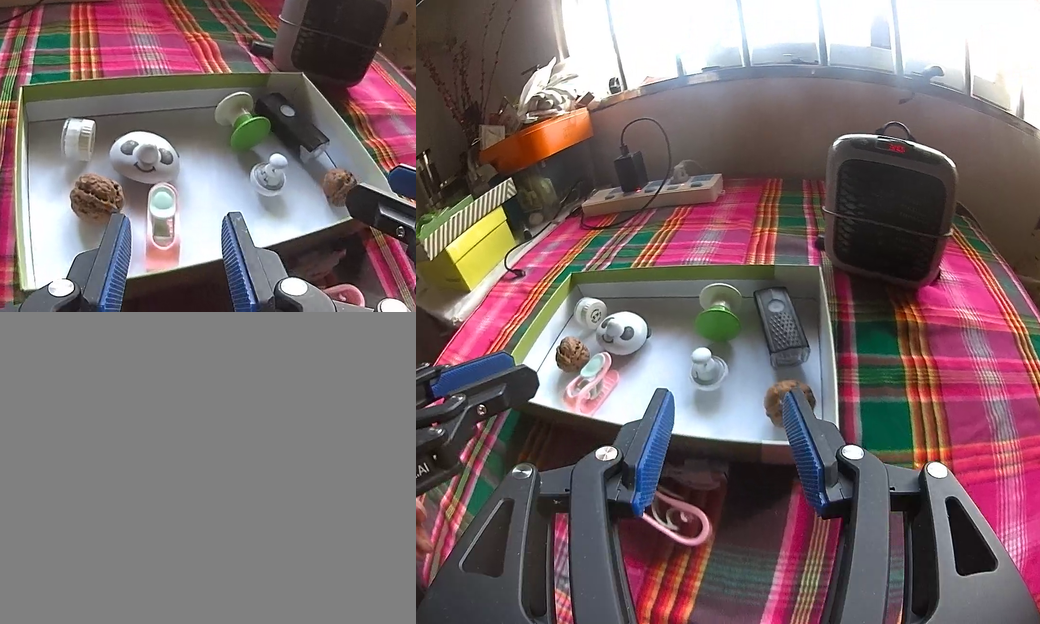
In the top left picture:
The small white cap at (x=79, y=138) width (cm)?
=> 2.2
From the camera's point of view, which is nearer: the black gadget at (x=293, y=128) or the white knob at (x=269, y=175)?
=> white knob
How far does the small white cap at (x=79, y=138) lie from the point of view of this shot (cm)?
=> 20.3
